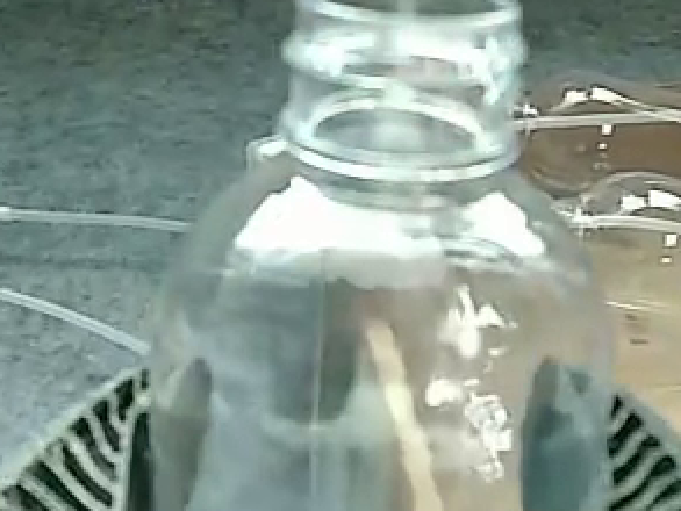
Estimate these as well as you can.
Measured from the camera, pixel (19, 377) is 284 millimeters away.
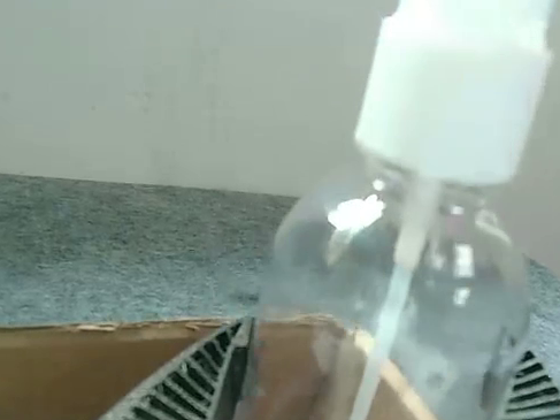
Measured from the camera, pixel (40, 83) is 570 millimeters away.
